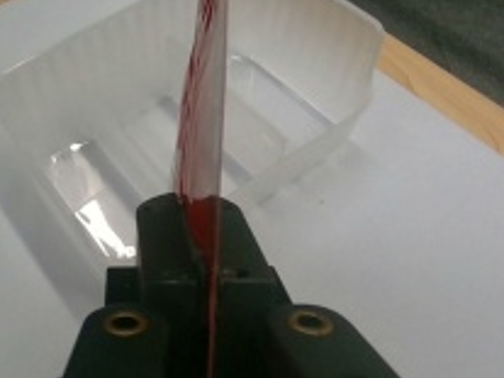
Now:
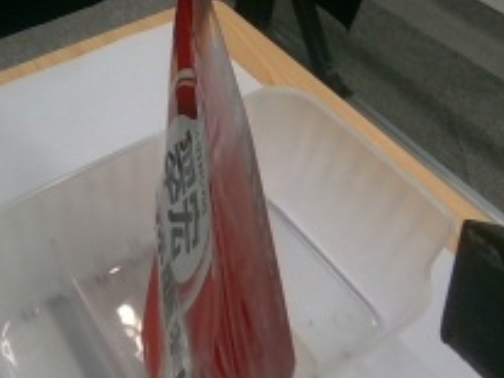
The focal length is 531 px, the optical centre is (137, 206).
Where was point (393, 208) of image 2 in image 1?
[340, 34]
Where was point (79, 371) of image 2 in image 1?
[109, 188]
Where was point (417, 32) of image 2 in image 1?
out of view
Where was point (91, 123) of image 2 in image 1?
[98, 16]
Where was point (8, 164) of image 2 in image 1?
[34, 53]
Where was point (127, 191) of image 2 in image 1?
[134, 44]
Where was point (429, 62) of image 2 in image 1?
out of view
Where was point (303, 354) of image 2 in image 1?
[281, 163]
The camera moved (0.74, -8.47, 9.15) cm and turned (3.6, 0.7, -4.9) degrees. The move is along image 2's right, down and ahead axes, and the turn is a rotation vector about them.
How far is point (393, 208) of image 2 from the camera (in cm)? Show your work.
Same point in image 1: (340, 34)
Lens distortion: small
With the camera's turn undone = (340, 34) rotated by (-3.6, -0.7, 4.9) degrees = (341, 88)
Shift in y = 88 − 208 = -120 px
Pixels from centre = 88 − 206 = -118 px
Depth = (focal length × move down − pixels from centre × move ahead) ÷ shift = (531 × (-8.47) − (-118) × 9.15) ÷ (-120) = (-4497.57 − (-1079.7)) ÷ (-120) = -3417.87 ÷ (-120) = 28.5 cm
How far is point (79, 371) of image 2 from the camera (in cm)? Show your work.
Same point in image 1: (109, 188)
Lens distortion: small
With the camera's turn undone = (109, 188) rotated by (-3.6, -0.7, 4.9) degrees = (103, 219)
Shift in y = 219 − 371 = -152 px
Pixels from centre = 219 − 206 = 13 px
Depth = (focal length × move down − pixels from centre × move ahead) ÷ shift = (531 × (-8.47) − 13 × 9.15) ÷ (-152) = (-4497.57 − 118.95) ÷ (-152) = -4616.52 ÷ (-152) = 30.4 cm
